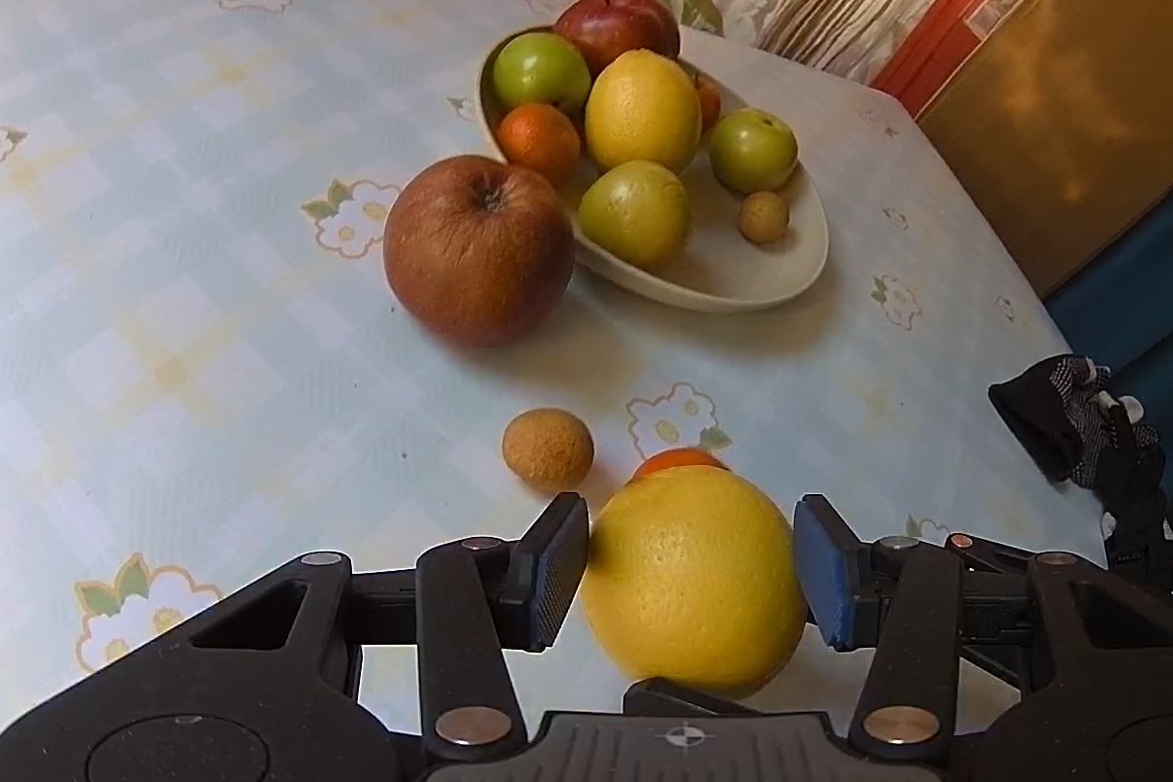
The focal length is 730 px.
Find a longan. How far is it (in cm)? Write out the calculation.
Pixel: (549, 450)
Edge pixels: (503, 461), (593, 440)
Size in pixels = sqrt((593 - 503)^2 + (461 - 440)^2) = 92 px
Physical size: about 2.9 cm
Depth = focal length * physical size / size in pixels = 730 * 2.9 / 92 = 23.0 cm
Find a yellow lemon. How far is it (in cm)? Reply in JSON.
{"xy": [694, 582], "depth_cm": 13.4}
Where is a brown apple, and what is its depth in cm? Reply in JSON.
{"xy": [479, 251], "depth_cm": 21.3}
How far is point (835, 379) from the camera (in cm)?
35.0
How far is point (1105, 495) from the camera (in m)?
0.436
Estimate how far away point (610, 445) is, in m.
0.257
